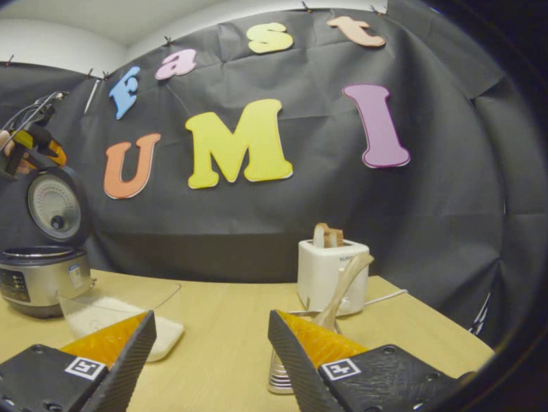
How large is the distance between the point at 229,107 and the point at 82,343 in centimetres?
89.4

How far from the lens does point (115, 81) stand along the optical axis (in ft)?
3.266

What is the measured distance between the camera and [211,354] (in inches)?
11.59

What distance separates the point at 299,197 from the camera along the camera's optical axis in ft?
2.363

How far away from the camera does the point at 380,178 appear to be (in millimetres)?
686

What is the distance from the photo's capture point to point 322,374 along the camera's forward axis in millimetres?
68

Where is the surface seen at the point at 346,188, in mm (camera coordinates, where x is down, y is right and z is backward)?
(-67, 232, -702)

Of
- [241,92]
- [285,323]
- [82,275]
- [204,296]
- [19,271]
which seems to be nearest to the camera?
[285,323]

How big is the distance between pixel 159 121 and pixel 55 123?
0.851m

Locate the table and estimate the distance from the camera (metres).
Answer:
[214,378], 0.227 metres

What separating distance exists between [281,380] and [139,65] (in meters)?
1.629

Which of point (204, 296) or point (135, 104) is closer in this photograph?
point (204, 296)

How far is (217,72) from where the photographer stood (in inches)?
32.83

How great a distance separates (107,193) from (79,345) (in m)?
1.094

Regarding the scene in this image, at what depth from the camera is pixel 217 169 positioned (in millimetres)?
788

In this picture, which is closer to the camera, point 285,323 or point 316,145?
point 285,323

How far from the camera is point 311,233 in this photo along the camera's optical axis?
2.352ft

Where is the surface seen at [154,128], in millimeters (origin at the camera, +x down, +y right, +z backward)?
(-410, -495, -874)
